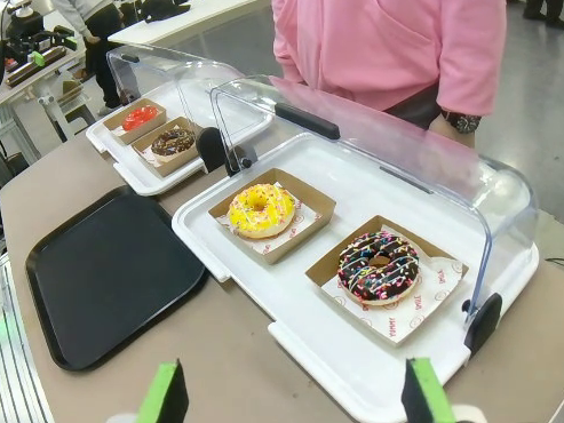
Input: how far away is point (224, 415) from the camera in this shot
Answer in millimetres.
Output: 387 millimetres
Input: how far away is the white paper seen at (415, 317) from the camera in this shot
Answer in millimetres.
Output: 421 millimetres
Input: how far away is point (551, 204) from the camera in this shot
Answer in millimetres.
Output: 1504 millimetres
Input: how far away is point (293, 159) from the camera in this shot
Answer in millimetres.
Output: 693 millimetres
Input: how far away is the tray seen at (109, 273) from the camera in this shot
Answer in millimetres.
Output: 592 millimetres
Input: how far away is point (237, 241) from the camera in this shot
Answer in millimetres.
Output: 564 millimetres
